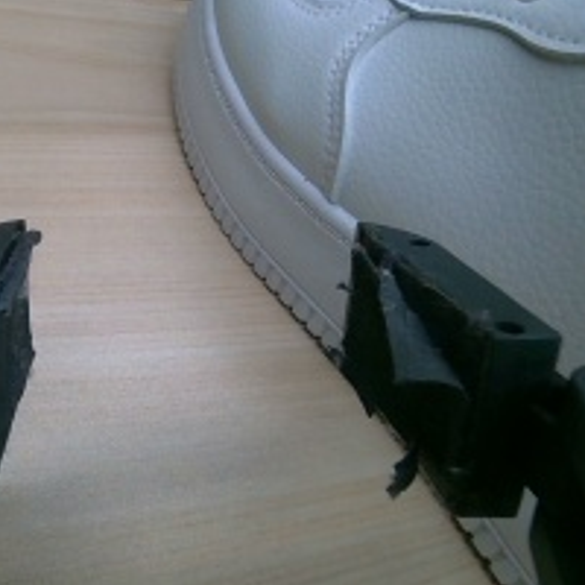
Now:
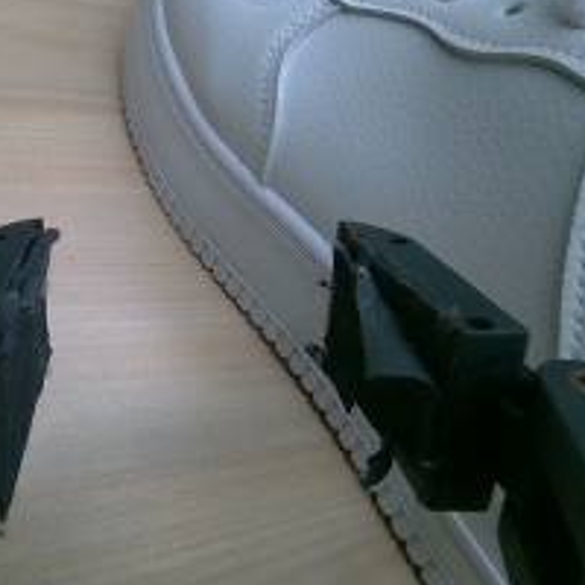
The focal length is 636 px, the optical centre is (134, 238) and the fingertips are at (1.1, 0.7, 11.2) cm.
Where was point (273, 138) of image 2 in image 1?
[342, 154]
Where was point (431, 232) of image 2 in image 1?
[526, 250]
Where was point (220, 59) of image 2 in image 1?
[280, 74]
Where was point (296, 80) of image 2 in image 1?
[364, 92]
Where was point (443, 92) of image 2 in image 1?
[532, 98]
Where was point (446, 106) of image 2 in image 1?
[536, 113]
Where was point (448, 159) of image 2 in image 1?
[542, 170]
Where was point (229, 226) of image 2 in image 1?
[296, 247]
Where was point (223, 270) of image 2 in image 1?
[291, 293]
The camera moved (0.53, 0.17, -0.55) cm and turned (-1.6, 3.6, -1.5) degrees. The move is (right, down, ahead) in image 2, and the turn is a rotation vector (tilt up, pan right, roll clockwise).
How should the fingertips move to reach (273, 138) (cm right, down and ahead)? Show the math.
In image 1: (342, 154)
Lens distortion: small
Without the rotation = (342, 154) rotated by (1.6, -3.6, 1.5) degrees = (302, 142)
Parallax in x = 302 - 273 = 29 px
Pixels from centre = 302 - 134 = 168 px
Depth = (focal length * move right - pixels from centre * move ahead) / parallax = (636 * 0.53 - 168 * (-0.55)) / 29 = (337.08 - (-92.4)) / 29 = 429.48 / 29 = 14.8 cm
Right of the camera = (x - centre x) * depth / focal length = (273 - 134) * 14.8 / 636 = 3.2 cm
Down from the camera = (y - centre y) * depth / focal length = (138 - 238) * 14.8 / 636 = -2.3 cm
From the fingertips = (right, down, depth) - fingertips = (3.2, -2.3, 14.8) - (1.1, 0.7, 11.2) = (2.1, -3.0, 3.6) cm
Between the fingers? no
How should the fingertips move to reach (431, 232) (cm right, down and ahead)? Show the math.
In image 1: (526, 250)
Lens distortion: small
Without the rotation = (526, 250) rotated by (1.6, -3.6, 1.5) degrees = (473, 242)
Parallax in x = 473 - 431 = 42 px
Pixels from centre = 473 - 134 = 339 px
Depth = (focal length * move right - pixels from centre * move ahead) / parallax = (636 * 0.53 - 339 * (-0.55)) / 42 = (337.08 - (-186.45)) / 42 = 523.53 / 42 = 12.5 cm
Right of the camera = (x - centre x) * depth / focal length = (431 - 134) * 12.5 / 636 = 5.8 cm
Down from the camera = (y - centre y) * depth / focal length = (232 - 238) * 12.5 / 636 = -0.1 cm
From the fingertips = (right, down, depth) - fingertips = (5.8, -0.1, 12.5) - (1.1, 0.7, 11.2) = (4.7, -0.8, 1.3) cm
Between the fingers? maybe
